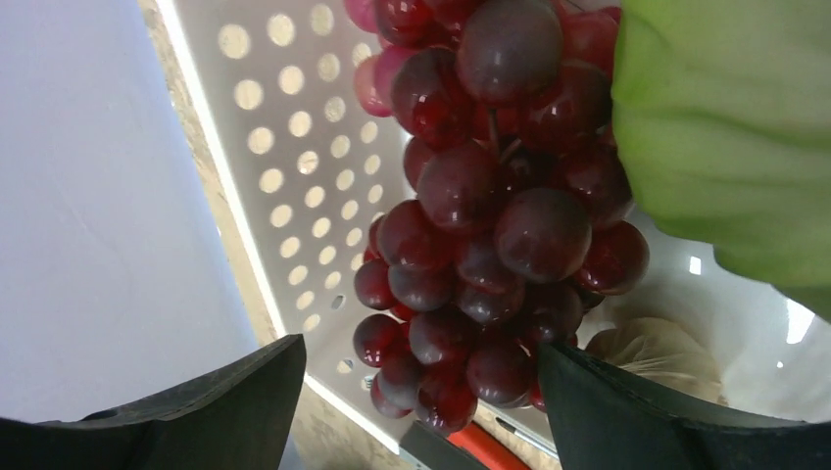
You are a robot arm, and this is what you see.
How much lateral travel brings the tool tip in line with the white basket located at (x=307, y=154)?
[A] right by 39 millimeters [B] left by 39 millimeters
B
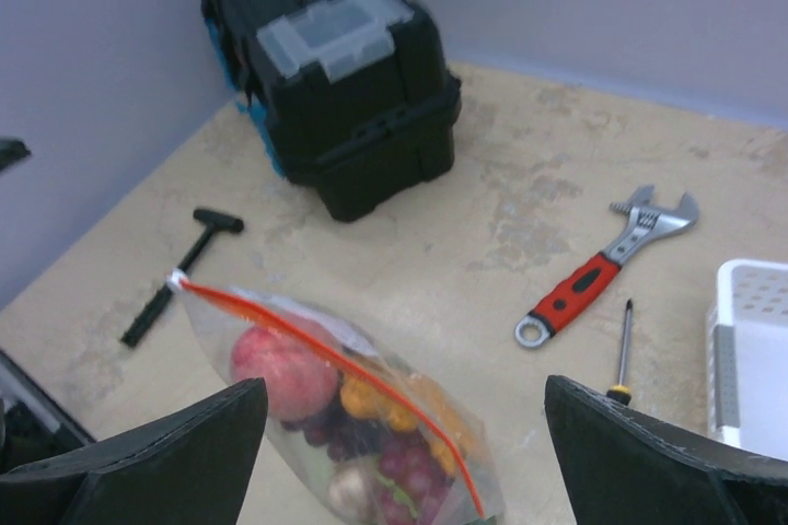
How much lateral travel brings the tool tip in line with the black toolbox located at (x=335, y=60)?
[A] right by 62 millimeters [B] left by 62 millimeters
B
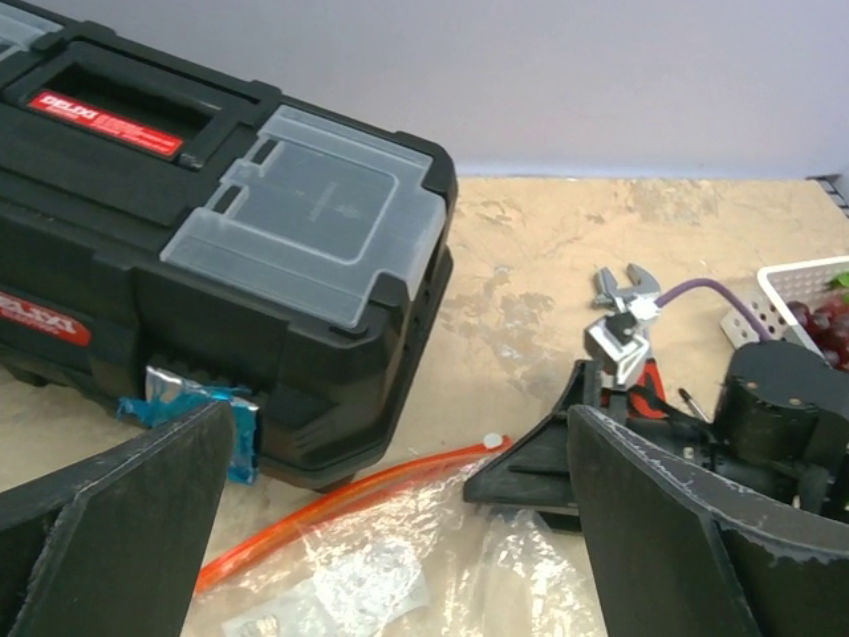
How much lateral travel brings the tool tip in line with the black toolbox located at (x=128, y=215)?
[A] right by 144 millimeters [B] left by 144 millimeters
B
